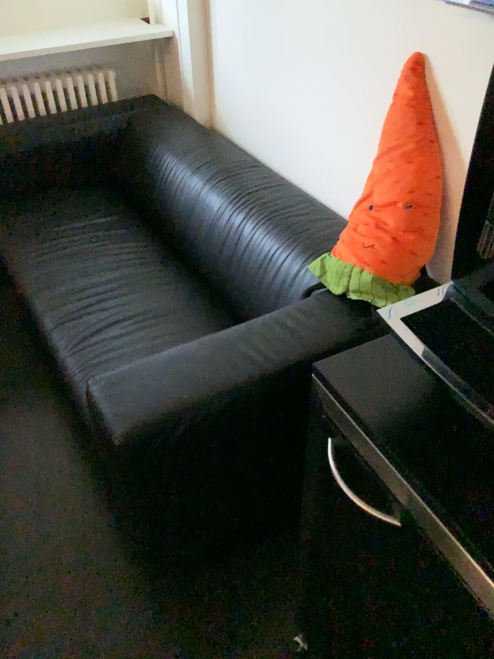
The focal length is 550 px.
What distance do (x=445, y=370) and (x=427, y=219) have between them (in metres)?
0.63

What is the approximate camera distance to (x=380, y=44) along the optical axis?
1.26m

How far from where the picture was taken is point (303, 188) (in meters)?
1.75

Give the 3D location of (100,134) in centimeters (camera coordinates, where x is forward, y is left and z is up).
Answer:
(225, 60, 78)

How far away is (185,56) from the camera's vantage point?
2.29m

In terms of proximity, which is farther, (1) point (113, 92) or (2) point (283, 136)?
(1) point (113, 92)

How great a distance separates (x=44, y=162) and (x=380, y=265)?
62.0 inches

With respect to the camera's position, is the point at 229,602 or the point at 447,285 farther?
the point at 229,602

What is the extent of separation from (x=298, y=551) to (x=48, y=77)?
7.20 feet

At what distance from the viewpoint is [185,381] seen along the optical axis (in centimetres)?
109

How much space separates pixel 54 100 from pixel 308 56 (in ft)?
4.50

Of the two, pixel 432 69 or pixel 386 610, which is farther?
pixel 432 69

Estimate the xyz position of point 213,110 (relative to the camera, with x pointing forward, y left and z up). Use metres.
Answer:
(2.23, 0.13, 0.86)

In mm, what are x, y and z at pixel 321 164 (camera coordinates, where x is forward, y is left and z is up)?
(1625, -225, 469)

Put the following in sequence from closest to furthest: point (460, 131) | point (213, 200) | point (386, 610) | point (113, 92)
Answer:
1. point (386, 610)
2. point (460, 131)
3. point (213, 200)
4. point (113, 92)

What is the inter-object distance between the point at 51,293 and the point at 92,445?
0.56 meters

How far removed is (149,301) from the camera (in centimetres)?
169

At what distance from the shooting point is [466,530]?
1.85ft

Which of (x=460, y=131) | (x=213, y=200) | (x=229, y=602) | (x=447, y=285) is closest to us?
(x=447, y=285)

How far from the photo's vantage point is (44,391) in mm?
1944

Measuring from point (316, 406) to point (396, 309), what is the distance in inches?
11.2

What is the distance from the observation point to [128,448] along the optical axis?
1.01 meters

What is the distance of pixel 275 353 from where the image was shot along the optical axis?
1137 millimetres
